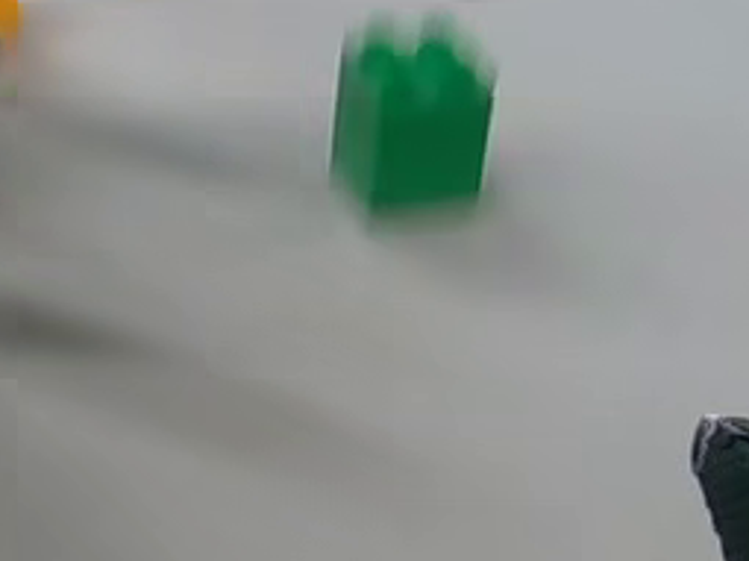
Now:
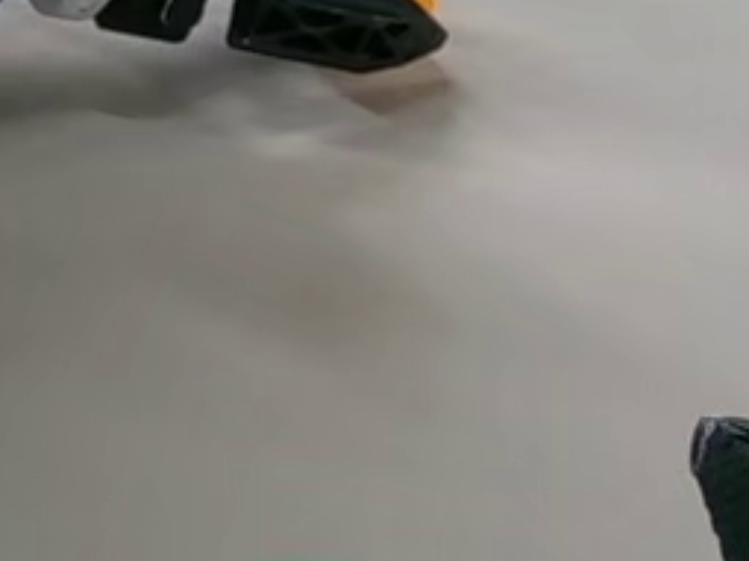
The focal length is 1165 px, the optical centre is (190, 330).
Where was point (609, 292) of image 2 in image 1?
[208, 218]
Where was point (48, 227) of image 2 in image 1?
out of view
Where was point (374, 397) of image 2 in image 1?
out of view
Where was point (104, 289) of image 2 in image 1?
out of view
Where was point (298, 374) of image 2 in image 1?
out of view
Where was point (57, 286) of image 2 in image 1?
out of view
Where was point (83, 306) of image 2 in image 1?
out of view
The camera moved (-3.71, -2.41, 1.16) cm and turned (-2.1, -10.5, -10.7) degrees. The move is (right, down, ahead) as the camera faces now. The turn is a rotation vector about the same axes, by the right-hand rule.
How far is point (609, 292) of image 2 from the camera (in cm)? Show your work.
In image 1: (208, 218)
Lens distortion: small
Without the rotation = (208, 218) rotated by (2.1, 10.5, 10.7) degrees = (449, 198)
Parallax in x = 449 - 609 = -160 px
Pixels from centre = 449 - 190 = 259 px
Depth = (focal length × move right - pixels from centre × move ahead) / parallax = (1165 × (-3.71) - 259 × 1.16) / (-160) = (-4322.15 - 300.44) / (-160) = -4622.59 / (-160) = 28.9 cm
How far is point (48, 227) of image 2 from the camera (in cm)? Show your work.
In image 1: out of view, so can't triangulate
Estimated depth ≈ 29.7 cm
